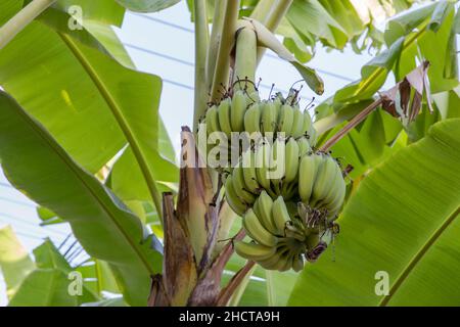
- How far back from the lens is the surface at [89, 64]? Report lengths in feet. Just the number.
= 10.7
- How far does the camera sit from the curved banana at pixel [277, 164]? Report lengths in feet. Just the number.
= 6.8
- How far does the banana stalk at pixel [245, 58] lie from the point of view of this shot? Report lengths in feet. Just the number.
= 7.8
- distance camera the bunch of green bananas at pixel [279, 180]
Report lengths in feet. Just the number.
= 6.9
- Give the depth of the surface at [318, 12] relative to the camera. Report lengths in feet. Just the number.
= 11.3
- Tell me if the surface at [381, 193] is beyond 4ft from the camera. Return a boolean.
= True
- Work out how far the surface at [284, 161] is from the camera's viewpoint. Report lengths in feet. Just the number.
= 6.9
